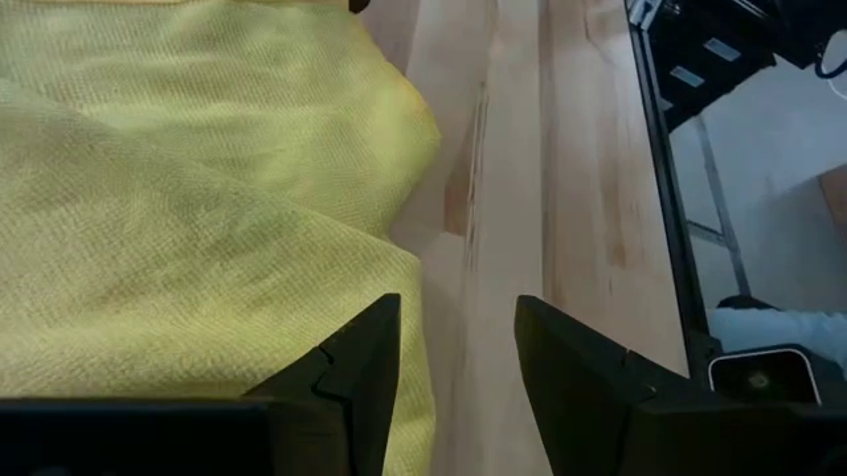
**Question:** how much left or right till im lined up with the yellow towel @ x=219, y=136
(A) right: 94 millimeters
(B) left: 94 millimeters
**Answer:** B

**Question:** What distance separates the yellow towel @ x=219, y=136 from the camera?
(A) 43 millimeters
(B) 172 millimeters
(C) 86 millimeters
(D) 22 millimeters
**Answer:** B

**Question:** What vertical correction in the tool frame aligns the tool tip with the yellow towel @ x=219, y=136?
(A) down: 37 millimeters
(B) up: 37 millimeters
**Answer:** B

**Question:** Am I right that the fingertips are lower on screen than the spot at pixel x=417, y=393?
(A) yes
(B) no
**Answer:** B

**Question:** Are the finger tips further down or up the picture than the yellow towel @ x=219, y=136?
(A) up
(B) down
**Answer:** B

